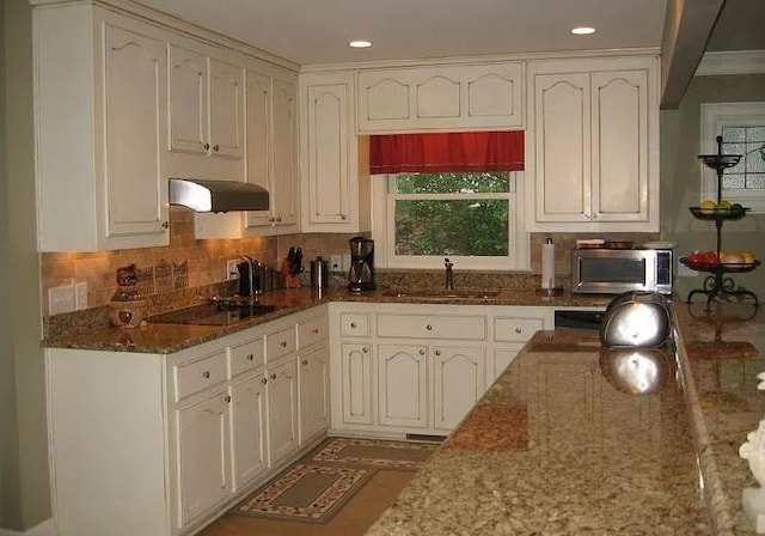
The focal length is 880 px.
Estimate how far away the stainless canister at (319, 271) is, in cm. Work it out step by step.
Edge pixels: (319, 256), (319, 290)
Real size ≈ 22.6 cm
Apparent size = 290 - 256 = 34 px
Distance from the camera = focal length · real size / apparent size = 880 · 22.6 / 34 = 584.9 cm
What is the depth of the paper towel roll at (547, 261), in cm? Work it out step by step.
Edge pixels: (549, 237), (547, 291)
Real size ≈ 33.7 cm
Apparent size = √((549 - 547)² + (291 - 237)²) = 54 px
Distance from the camera = focal length · real size / apparent size = 880 · 33.7 / 54 = 549.2 cm
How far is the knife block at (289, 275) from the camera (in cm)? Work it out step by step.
Edge pixels: (285, 258), (291, 288)
Real size ≈ 20.5 cm
Apparent size = √((291 - 285)² + (288 - 258)²) = 31 px
Distance from the camera = focal length · real size / apparent size = 880 · 20.5 / 31 = 581.9 cm
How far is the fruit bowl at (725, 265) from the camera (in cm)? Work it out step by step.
Edge pixels: (680, 262), (760, 265)
Real size ≈ 36.5 cm
Apparent size = √((760 - 680)² + (265 - 262)²) = 80 px
Distance from the camera = focal length · real size / apparent size = 880 · 36.5 / 80 = 401.5 cm
